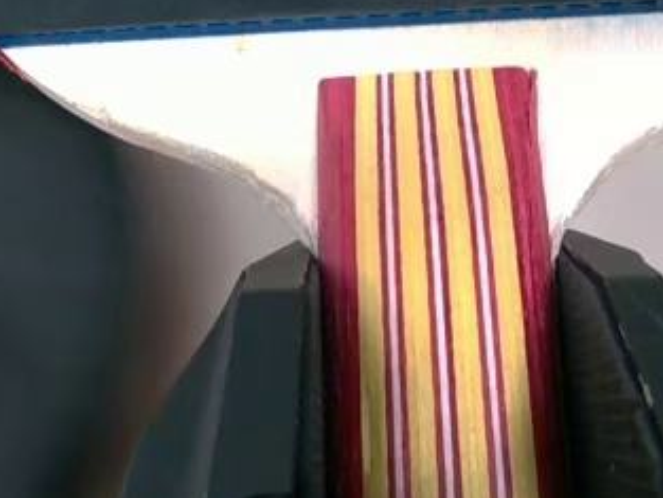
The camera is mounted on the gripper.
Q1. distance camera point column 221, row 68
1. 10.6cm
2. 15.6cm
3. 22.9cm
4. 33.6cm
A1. 1. 10.6cm

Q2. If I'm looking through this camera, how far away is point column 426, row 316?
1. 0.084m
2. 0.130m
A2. 1. 0.084m

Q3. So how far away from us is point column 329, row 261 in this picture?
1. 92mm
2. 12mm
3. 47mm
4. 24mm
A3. 1. 92mm

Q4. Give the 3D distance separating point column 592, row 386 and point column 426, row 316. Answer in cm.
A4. 1.7cm

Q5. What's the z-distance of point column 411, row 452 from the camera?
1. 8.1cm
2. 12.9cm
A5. 1. 8.1cm

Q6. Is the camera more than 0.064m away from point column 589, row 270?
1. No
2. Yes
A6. 2. Yes

